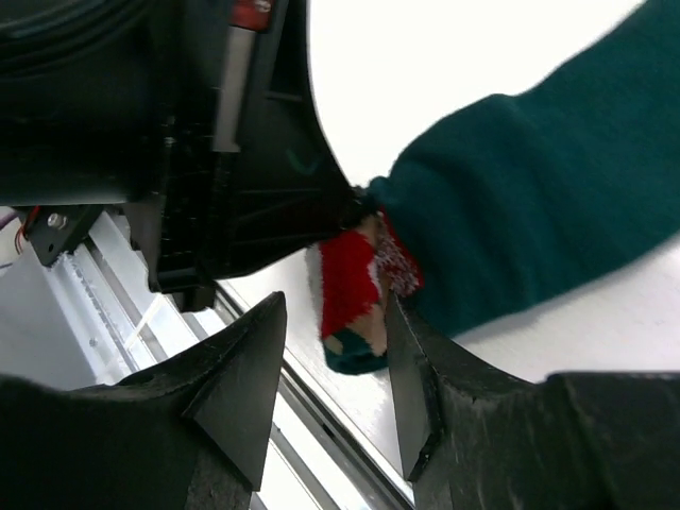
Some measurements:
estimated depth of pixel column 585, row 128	16 centimetres
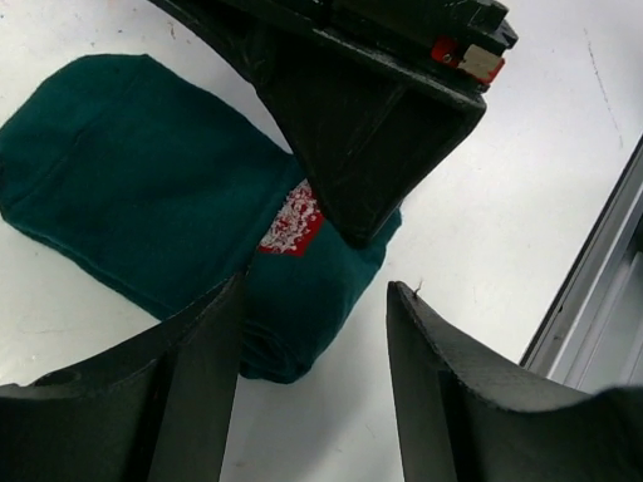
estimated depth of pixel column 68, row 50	19 centimetres
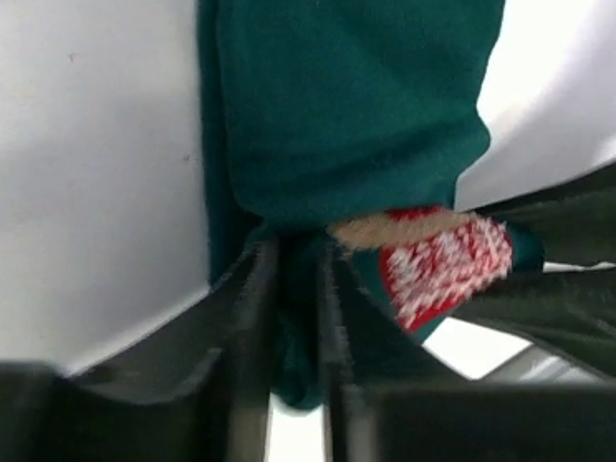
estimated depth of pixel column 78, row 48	12 centimetres
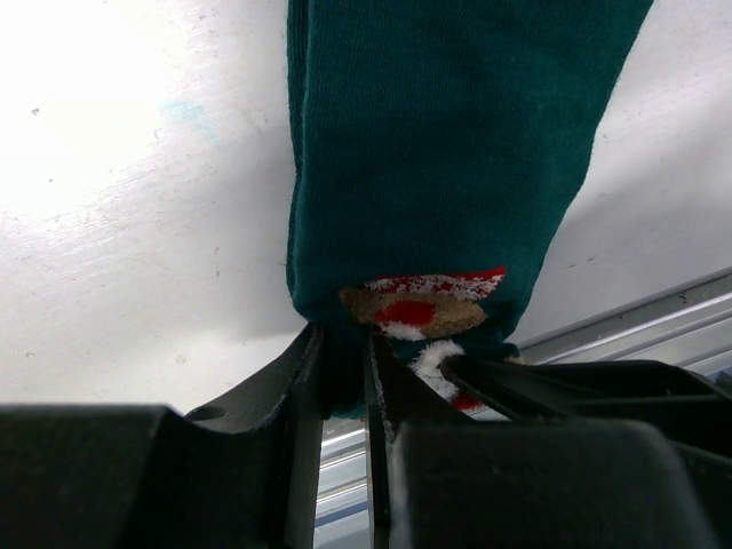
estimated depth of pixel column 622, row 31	11 centimetres
